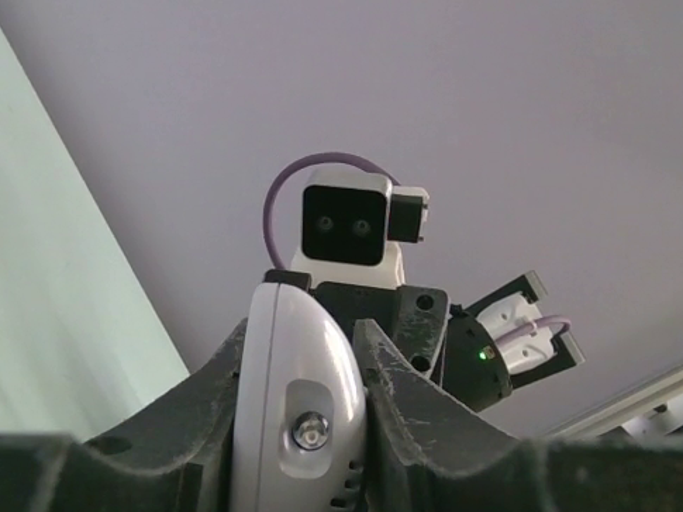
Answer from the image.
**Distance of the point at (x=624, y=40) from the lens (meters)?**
Maybe 0.815 metres.

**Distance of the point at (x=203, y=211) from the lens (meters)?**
Maybe 0.821 metres.

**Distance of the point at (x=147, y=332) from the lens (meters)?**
Maybe 0.726 metres.

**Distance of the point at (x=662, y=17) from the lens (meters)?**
Maybe 0.813 metres.

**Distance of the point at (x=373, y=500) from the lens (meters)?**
Maybe 0.095 metres.

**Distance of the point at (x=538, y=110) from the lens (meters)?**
Maybe 0.821 metres.

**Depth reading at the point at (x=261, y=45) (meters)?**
Close to 0.810 metres.

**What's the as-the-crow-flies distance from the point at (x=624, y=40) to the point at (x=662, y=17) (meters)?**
My estimate is 0.057 metres.

